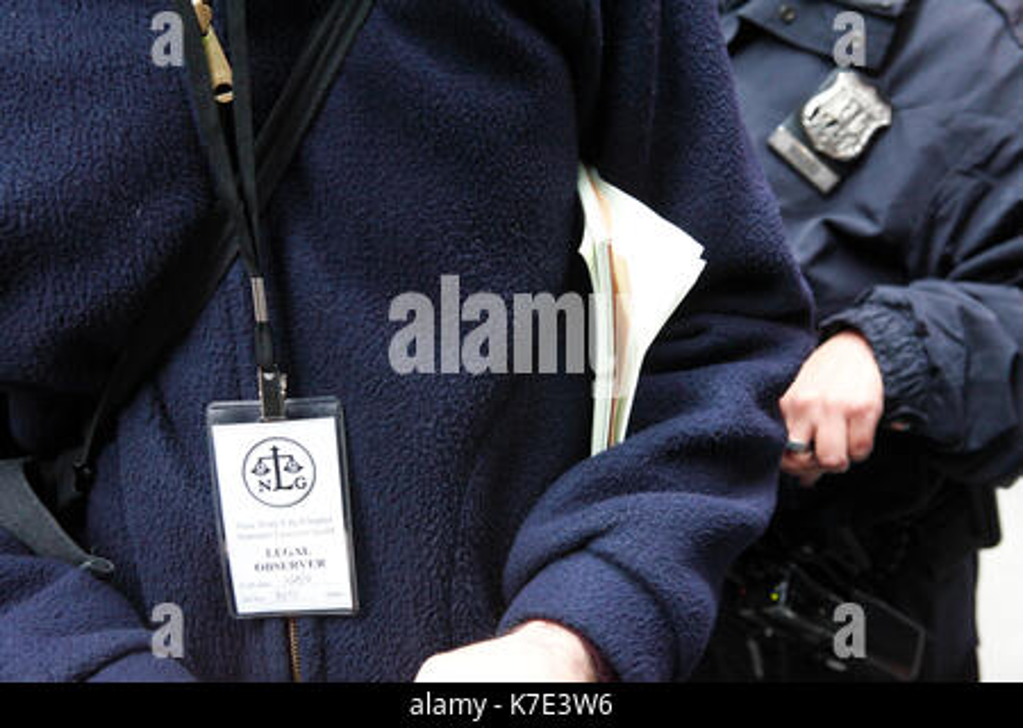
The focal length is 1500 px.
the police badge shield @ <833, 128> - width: 6.7 cm
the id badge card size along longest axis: 11.5 cm
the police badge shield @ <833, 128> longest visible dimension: 10.1 cm
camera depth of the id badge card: 81.2 cm
